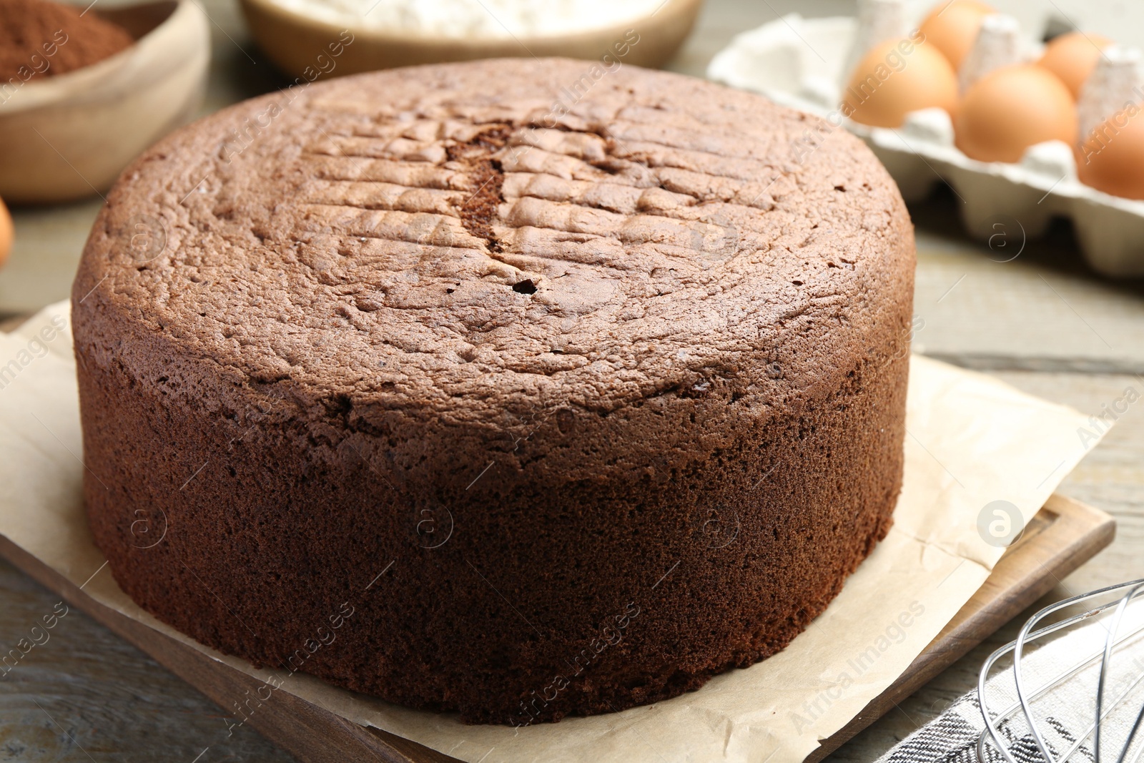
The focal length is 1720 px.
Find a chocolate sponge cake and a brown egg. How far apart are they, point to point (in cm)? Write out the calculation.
Chocolate sponge cake: pixel (495, 380), depth ≈ 38.4 cm
Brown egg: pixel (1014, 114), depth ≈ 63.5 cm
Offset in the image plane ≈ 20.5 cm
Depth offset = 63.5 − 38.4 = 25.1 cm
Straight-line distance = √(offset in the image plane² + depth offset²) = √(20.5² + 25.1²) = 32.4 cm
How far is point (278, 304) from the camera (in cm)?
41.1
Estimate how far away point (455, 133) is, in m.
0.480
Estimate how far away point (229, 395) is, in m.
0.394
